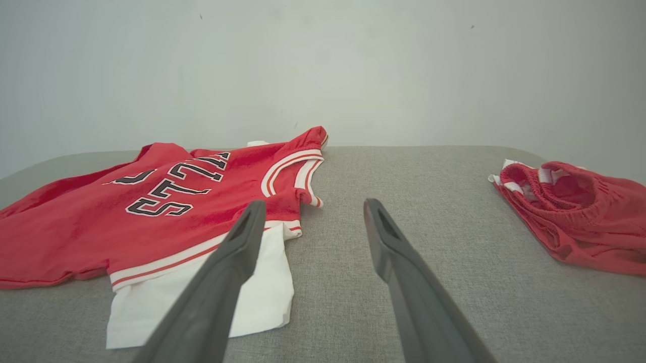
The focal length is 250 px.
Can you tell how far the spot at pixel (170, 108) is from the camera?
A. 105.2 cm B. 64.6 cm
B
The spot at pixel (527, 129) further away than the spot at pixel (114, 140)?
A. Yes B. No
B
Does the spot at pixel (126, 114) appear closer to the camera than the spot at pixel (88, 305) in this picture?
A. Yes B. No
B
